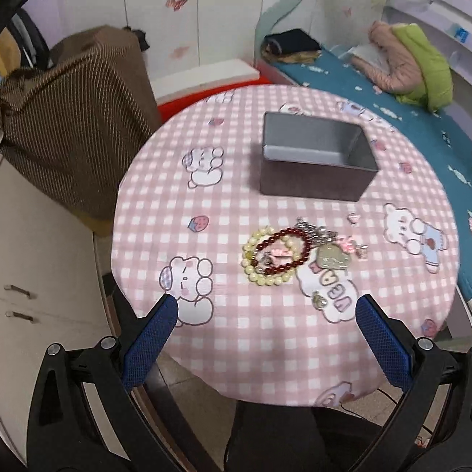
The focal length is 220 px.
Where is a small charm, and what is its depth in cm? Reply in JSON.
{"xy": [318, 298], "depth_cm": 23.4}
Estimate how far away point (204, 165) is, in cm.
30.2
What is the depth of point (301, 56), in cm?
100.6
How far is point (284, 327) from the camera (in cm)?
22.0
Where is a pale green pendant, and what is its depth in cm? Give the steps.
Location: (333, 257)
Endpoints: (331, 269), (333, 243)
Size in the image = √((333 − 331)² + (269 − 243)²) = 26 px
Actual size ≈ 3.1 cm
Distance = focal length × actual size / size in the image = 220 × 3.1 / 26 = 26.2 cm
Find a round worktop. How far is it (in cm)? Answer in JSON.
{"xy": [230, 345], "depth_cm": 20.7}
